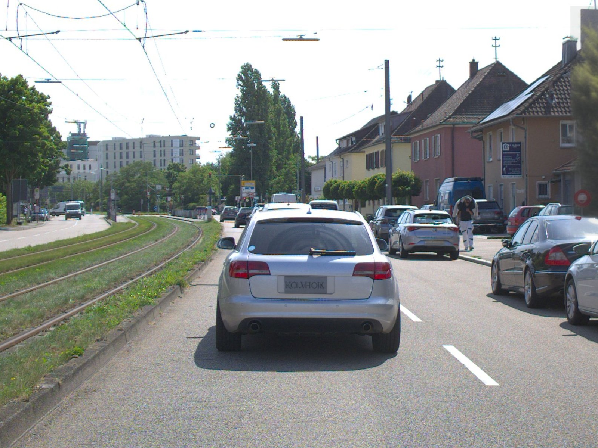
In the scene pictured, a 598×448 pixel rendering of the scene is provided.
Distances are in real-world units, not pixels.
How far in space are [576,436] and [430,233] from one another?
2875 centimetres

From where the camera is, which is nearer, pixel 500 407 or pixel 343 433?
pixel 343 433

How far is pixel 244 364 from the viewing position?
12.0 meters

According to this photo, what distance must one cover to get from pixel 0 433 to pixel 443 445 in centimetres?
274

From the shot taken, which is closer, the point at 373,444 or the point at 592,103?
the point at 373,444

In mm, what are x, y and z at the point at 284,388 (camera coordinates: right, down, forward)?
(-121, 1350, 10547)

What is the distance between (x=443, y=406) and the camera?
31.9ft

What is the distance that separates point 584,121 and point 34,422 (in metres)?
55.8

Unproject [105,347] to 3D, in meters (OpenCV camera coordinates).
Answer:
(-1.83, 1.16, 12.15)

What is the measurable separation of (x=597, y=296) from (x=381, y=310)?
498cm

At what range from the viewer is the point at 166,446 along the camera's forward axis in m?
7.99

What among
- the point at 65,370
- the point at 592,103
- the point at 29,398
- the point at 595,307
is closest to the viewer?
the point at 29,398

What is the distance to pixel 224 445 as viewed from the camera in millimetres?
8048

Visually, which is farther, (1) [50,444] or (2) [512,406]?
(2) [512,406]

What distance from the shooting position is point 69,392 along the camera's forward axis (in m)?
9.79

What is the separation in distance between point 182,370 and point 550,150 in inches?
2042

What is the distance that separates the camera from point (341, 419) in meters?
9.07

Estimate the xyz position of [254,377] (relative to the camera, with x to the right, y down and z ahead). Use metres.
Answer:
(-0.39, 1.33, 11.18)

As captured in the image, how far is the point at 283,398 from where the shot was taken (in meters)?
10.1

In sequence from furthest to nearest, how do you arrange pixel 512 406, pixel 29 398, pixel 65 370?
pixel 65 370
pixel 512 406
pixel 29 398

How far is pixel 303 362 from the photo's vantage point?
40.2ft

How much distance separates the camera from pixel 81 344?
39.1 feet

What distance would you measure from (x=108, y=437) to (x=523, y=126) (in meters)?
58.9
